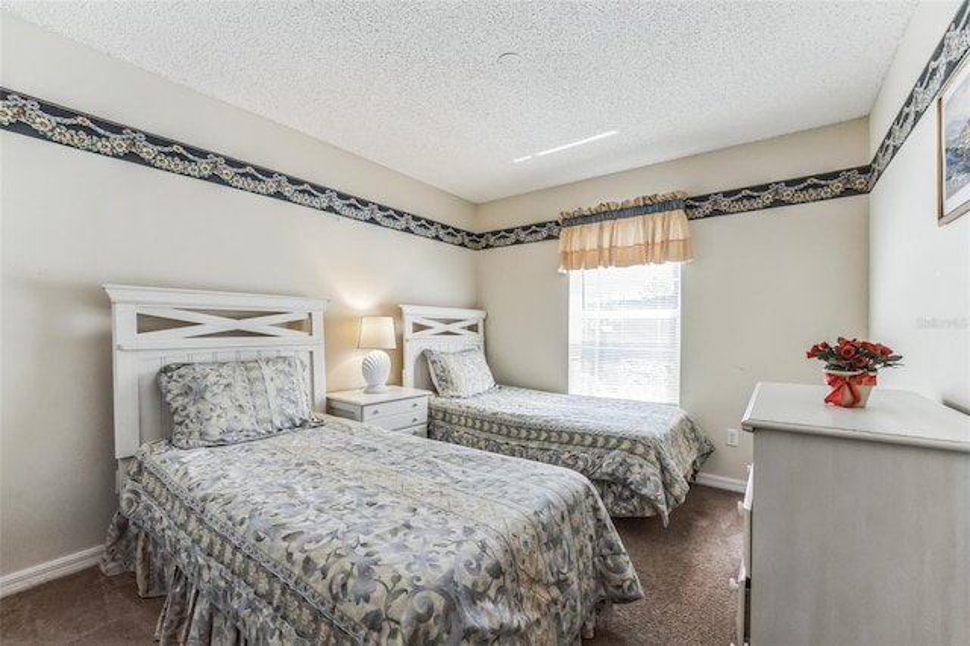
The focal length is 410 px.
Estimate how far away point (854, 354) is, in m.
1.30
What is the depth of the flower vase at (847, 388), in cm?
127.6
